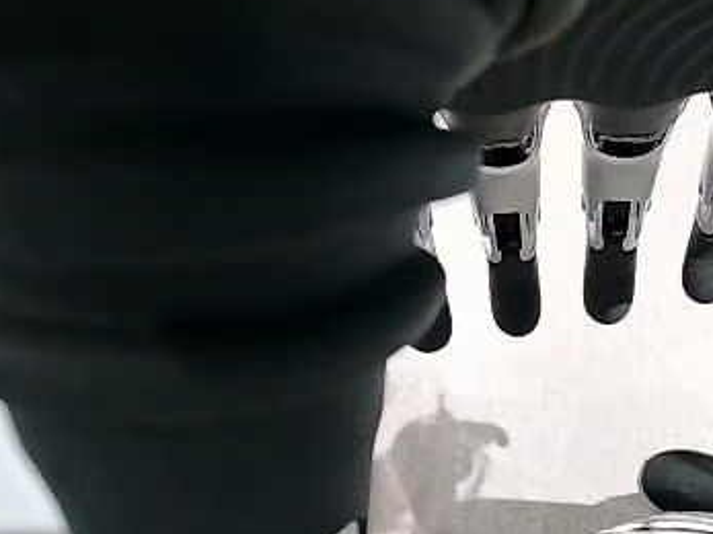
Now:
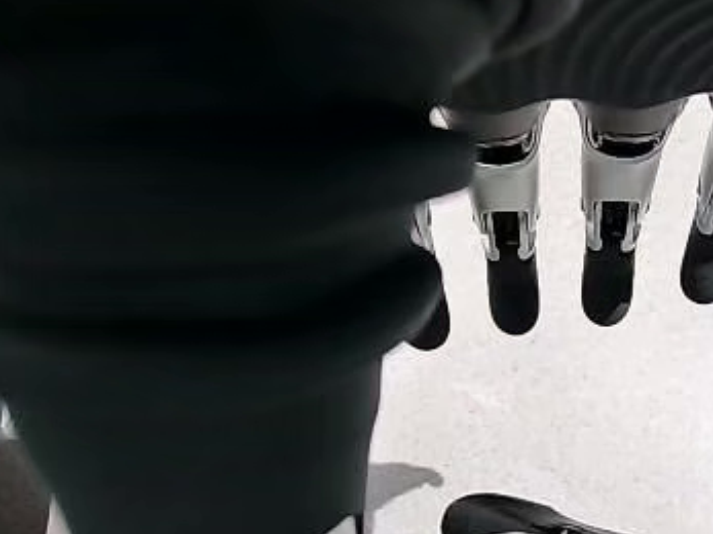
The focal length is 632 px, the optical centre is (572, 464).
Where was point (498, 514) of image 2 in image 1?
[700, 471]
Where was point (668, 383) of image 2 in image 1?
out of view
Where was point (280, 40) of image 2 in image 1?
on the gripper
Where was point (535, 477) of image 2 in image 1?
out of view
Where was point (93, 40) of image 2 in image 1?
on the gripper
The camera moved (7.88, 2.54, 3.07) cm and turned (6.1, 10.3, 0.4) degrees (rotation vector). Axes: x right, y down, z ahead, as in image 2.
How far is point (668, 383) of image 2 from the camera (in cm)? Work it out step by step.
In image 1: out of view, so can't triangulate
Depth by eye ≈ 63.0 cm
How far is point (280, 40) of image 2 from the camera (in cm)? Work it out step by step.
In image 1: it moves with the camera, so can't triangulate
Depth by eye ≈ 4.2 cm
